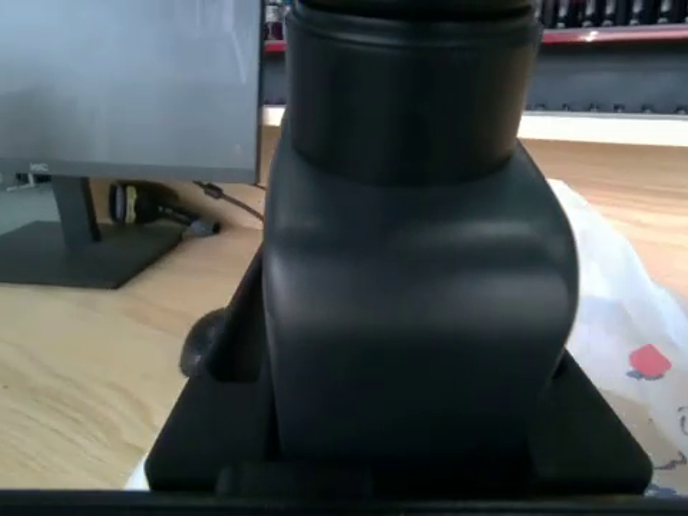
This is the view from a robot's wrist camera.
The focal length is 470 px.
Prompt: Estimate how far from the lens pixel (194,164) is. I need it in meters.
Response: approximately 0.51 m

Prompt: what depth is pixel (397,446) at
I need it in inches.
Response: approximately 3 in

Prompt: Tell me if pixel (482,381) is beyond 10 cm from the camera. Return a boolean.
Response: false

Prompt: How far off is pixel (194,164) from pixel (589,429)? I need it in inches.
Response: approximately 19 in

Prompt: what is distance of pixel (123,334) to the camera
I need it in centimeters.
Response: approximately 41 cm

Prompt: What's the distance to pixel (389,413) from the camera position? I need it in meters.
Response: approximately 0.06 m

